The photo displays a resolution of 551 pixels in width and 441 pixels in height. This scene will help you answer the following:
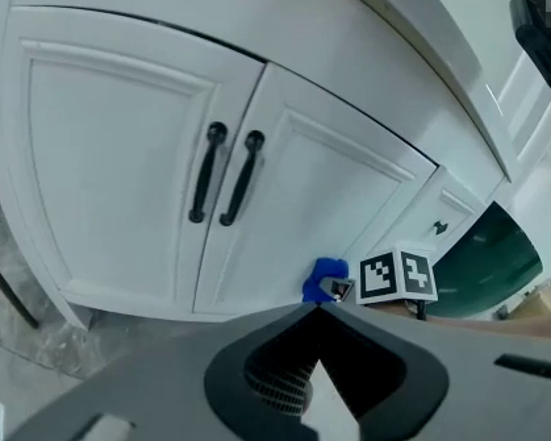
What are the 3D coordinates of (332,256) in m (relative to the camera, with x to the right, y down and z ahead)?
(0.101, 0.066, 0.350)

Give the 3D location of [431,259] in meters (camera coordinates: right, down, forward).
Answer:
(0.456, 0.128, 0.472)

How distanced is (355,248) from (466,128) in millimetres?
286

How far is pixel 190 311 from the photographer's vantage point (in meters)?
0.394

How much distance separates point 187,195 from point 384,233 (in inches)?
12.80

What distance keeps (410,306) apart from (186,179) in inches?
11.66

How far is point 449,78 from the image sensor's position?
0.147 meters

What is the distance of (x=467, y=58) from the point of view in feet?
0.390

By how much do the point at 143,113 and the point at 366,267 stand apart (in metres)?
0.298

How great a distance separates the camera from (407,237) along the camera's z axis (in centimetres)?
35.7

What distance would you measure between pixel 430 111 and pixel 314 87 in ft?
0.541

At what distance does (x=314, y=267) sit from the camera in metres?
0.357

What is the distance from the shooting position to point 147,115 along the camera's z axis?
165 millimetres

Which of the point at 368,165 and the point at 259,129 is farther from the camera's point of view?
the point at 368,165

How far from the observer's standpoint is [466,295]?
82.6cm

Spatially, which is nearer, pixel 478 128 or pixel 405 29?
pixel 405 29

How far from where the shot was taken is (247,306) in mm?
413

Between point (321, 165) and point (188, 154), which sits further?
point (321, 165)

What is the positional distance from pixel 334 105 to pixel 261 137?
0.083 meters

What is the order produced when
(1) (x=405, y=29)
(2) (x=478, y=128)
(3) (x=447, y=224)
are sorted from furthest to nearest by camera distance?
1. (3) (x=447, y=224)
2. (2) (x=478, y=128)
3. (1) (x=405, y=29)

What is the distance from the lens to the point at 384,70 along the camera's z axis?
0.154 m

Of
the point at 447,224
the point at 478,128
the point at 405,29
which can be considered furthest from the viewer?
the point at 447,224

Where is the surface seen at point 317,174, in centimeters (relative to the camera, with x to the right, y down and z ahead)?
(5.0, -5.6, 23.4)
